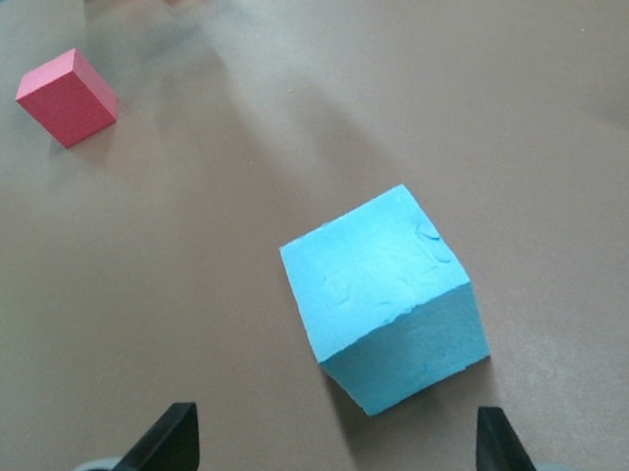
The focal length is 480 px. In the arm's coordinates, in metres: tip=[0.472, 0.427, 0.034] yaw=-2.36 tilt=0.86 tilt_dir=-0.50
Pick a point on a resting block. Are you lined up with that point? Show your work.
Resting block: pixel (383, 291)
Spot straight below the gripper: (382, 453)
Error right in the picture ≈ 0.020 m
Error up in the picture ≈ 0.039 m
Picture right, in the arm's axes = (cos(yaw), sin(yaw)) = (cos(-2.36), sin(-2.36)) = (-0.710, -0.704)
Picture up, in the arm's axes = (-sin(yaw), cos(yaw)) = (0.704, -0.710)
Move = error right * picture right + error up * picture up = 0.020 * (-0.710, -0.704) + 0.039 * (0.704, -0.710) = (0.013, -0.042) m
Target = tip + move = (0.472, 0.427) + (0.013, -0.042) = (0.485, 0.385) m
Distance to move = sqrt(0.013^2 + (-0.042)^2) = 0.044 m
Lined up (within 0.02 m)? 0.044 >= 0.02, so no
